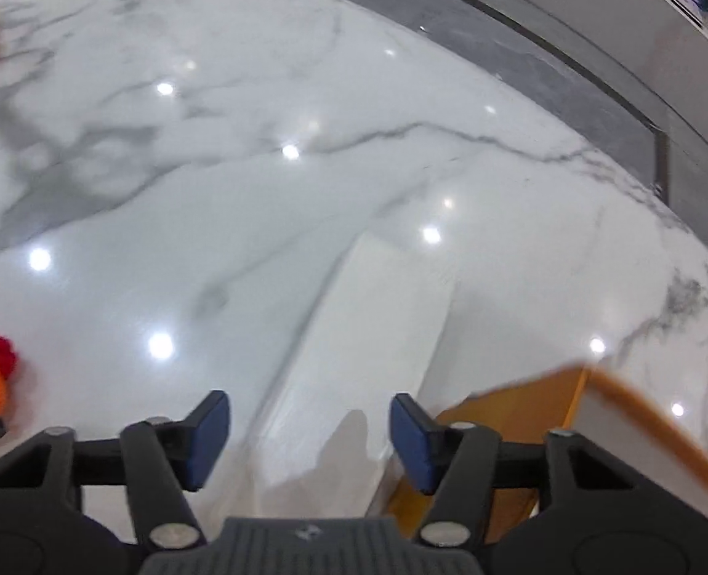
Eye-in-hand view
**Point to the long white box, then give the depth in centimeters.**
(369, 333), 21 centimeters

**Of the spot at (225, 381) and the spot at (692, 143), which lies nearer to the camera?**
The spot at (225, 381)

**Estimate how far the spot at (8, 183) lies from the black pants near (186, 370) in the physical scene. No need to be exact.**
I can't see the black pants here.

